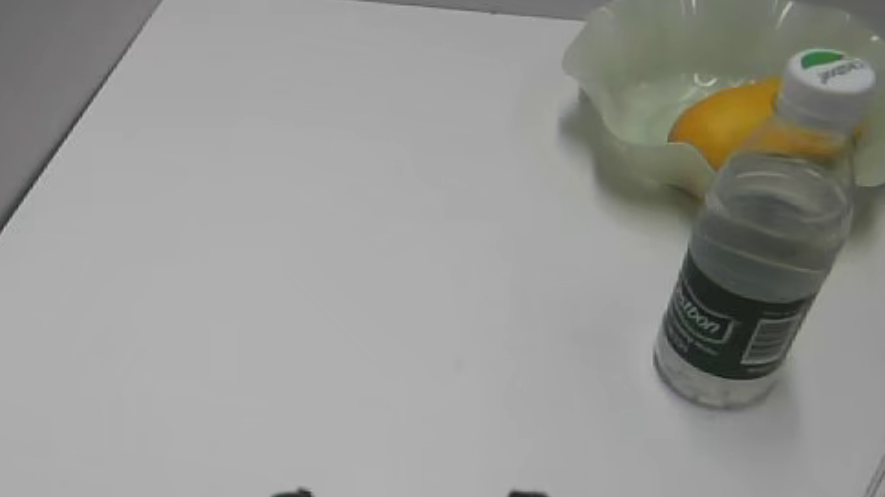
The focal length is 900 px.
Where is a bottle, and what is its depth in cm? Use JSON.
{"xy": [770, 232], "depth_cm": 36.5}
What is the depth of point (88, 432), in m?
0.43
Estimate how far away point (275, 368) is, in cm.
45.6
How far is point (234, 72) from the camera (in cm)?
64.0
